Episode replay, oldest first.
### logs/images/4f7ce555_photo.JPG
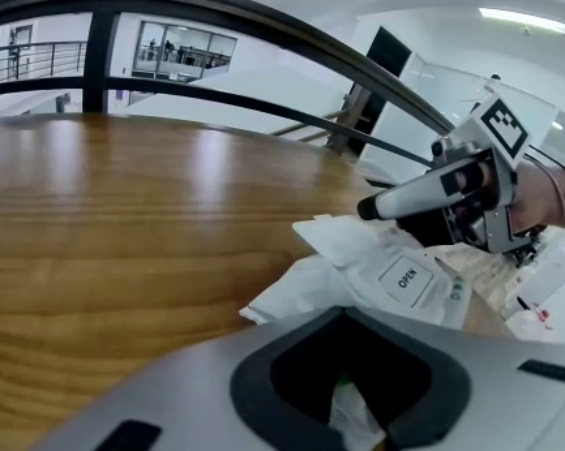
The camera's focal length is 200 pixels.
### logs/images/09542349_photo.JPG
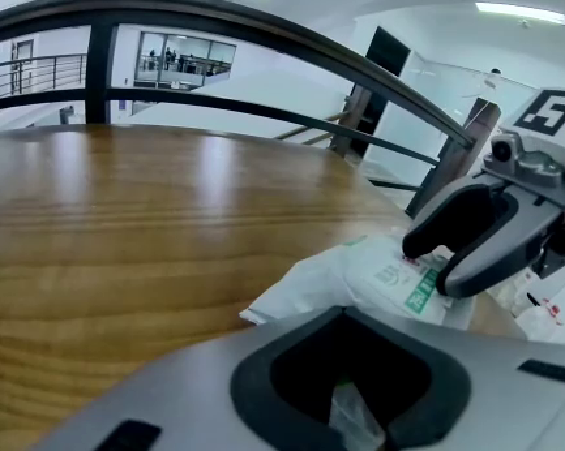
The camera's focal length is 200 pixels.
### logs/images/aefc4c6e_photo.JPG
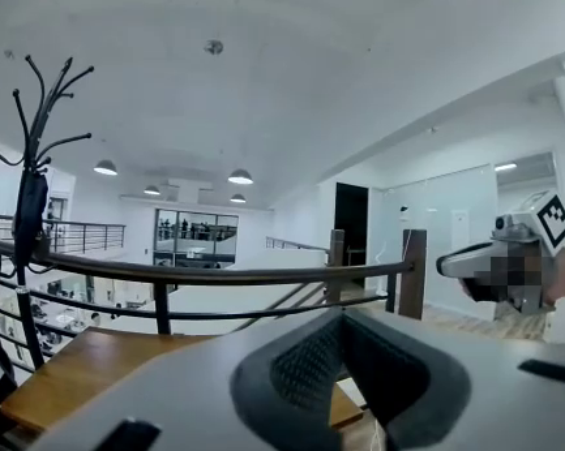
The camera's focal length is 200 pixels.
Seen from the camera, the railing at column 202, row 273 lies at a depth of 1.0 meters.
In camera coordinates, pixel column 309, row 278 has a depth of 1.1 meters.
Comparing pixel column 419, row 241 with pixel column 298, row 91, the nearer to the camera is pixel column 419, row 241.
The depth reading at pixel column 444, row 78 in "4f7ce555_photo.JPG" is 2.2 meters.
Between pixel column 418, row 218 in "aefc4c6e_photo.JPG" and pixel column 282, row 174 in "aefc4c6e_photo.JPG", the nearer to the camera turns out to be pixel column 418, row 218 in "aefc4c6e_photo.JPG".
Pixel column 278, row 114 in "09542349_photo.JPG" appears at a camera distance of 0.5 meters.
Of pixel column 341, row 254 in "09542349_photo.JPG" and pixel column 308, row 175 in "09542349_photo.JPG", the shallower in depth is pixel column 341, row 254 in "09542349_photo.JPG".
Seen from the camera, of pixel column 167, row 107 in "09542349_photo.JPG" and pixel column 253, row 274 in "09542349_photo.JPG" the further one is pixel column 167, row 107 in "09542349_photo.JPG".
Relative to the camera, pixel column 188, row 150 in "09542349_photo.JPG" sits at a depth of 0.3 meters.
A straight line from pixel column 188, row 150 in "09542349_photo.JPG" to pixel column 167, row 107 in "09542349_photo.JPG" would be 1.8 meters long.
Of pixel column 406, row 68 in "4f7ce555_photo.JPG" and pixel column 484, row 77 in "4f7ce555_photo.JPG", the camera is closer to pixel column 484, row 77 in "4f7ce555_photo.JPG".
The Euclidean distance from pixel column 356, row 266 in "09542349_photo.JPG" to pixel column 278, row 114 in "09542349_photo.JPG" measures 0.5 meters.
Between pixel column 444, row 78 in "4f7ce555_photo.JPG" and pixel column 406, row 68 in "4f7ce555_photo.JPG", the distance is 0.7 meters.
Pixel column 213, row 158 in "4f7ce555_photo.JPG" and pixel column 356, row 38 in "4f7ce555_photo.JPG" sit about 3.5 meters from each other.
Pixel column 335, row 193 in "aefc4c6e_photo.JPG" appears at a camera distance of 4.0 meters.
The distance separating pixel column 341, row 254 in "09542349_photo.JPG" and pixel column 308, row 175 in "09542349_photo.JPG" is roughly 0.2 meters.
